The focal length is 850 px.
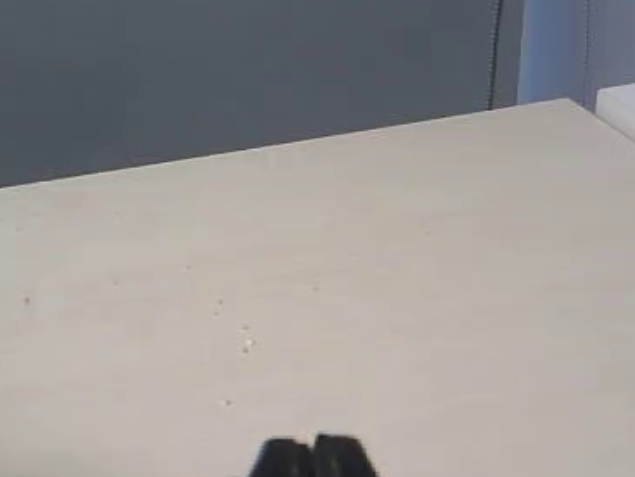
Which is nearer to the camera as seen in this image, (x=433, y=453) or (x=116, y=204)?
(x=433, y=453)

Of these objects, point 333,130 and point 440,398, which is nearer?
point 440,398

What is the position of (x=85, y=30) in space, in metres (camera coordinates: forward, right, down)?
(0.847, -0.227, -0.204)

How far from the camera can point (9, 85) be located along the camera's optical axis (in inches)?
33.29

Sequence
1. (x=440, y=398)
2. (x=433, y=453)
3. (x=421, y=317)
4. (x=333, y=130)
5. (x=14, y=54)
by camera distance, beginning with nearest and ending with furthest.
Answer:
(x=433, y=453)
(x=440, y=398)
(x=421, y=317)
(x=14, y=54)
(x=333, y=130)

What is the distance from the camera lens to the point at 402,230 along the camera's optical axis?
1.882 feet

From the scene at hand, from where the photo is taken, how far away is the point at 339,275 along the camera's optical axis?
1.736 ft

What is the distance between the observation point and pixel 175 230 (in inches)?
23.52

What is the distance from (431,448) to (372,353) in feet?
0.256

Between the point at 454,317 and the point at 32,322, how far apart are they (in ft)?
0.817

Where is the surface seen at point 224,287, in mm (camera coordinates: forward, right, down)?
(527, -58, 31)

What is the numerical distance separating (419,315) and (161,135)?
0.514 metres

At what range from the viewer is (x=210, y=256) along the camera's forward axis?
56.3 centimetres

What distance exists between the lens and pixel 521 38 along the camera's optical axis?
1033 millimetres

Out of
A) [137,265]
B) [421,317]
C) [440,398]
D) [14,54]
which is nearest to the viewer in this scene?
[440,398]

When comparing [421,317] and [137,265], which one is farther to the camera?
[137,265]

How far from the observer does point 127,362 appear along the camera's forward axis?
0.467m

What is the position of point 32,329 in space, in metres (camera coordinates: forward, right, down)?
(0.503, -0.168, 0.054)

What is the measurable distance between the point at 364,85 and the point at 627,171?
16.52 inches

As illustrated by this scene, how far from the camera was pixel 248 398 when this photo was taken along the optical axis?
433mm

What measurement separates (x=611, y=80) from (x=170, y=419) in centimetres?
76.6

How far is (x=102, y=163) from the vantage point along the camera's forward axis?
0.914 metres
